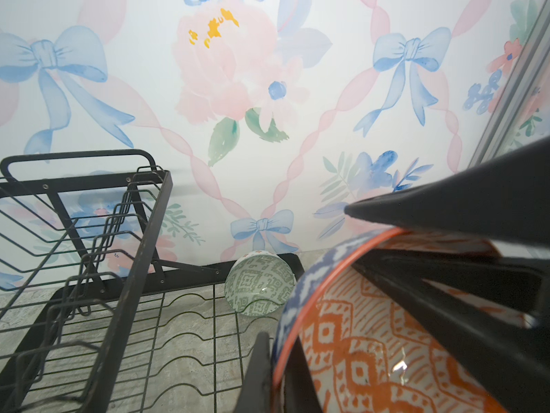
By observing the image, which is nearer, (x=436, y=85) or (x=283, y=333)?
(x=283, y=333)

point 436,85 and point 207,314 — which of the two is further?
point 436,85

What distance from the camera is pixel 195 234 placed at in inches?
19.40

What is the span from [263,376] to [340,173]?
18.37 inches

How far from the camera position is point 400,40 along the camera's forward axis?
1.306ft

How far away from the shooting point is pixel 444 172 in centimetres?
55.2

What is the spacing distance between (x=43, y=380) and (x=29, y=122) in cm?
34.3

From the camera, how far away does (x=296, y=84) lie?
1.310 feet

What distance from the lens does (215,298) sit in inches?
16.28

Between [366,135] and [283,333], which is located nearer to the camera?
[283,333]

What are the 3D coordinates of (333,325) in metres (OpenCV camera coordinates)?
(0.030, 0.057, 0.116)

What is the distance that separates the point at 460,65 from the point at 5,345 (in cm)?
90.7

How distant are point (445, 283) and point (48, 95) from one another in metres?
0.498

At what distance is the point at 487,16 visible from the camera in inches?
15.95

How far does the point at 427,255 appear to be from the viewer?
0.097 metres

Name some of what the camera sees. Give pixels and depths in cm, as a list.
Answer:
- orange-white patterned bowl [379, 350]: 12.5 cm
- grey-green patterned bowl [258, 286]: 43.6 cm

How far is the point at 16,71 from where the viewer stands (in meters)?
0.317

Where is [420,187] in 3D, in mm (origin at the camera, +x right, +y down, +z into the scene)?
(45, -5, 71)
